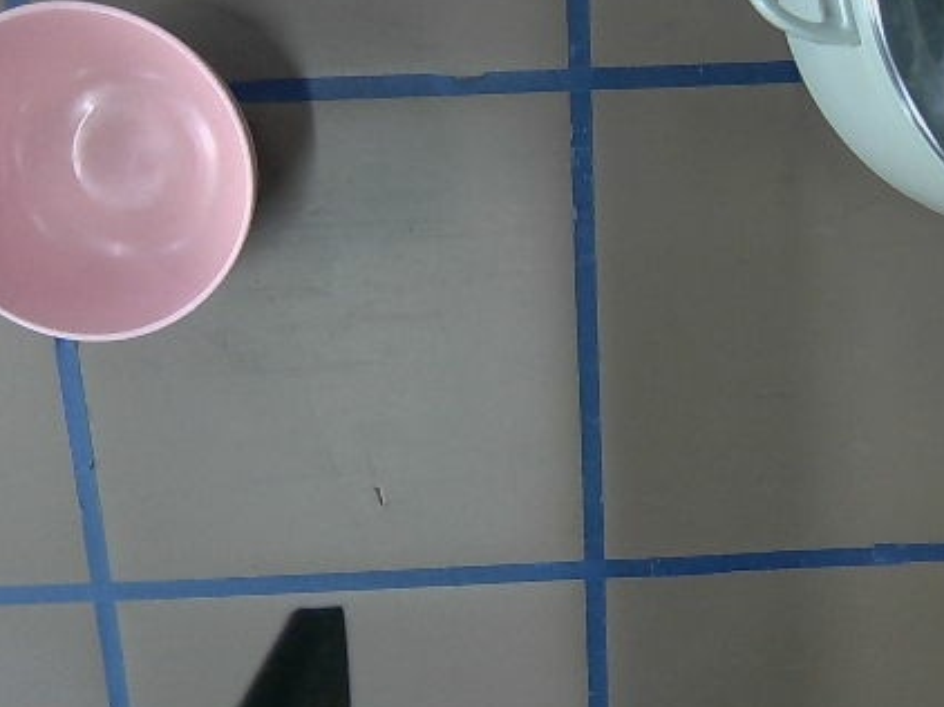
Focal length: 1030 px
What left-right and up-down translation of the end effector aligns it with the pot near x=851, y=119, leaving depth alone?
0.090 metres right and 0.085 metres up
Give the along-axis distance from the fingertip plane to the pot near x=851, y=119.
~0.237 metres
